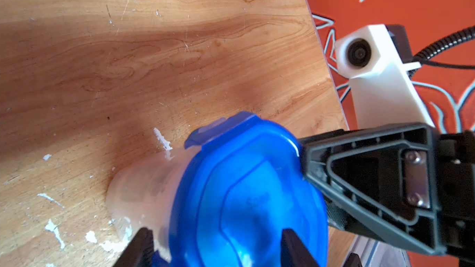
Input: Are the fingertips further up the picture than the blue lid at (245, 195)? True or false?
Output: False.
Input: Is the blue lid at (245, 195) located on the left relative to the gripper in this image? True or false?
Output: False.
